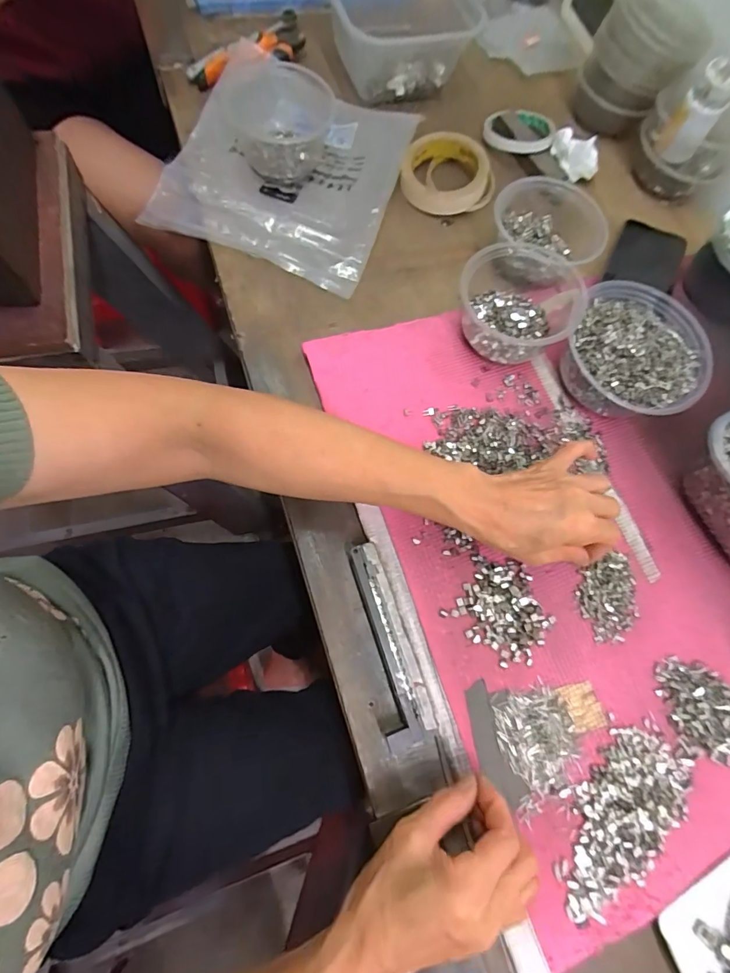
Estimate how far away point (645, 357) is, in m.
0.40
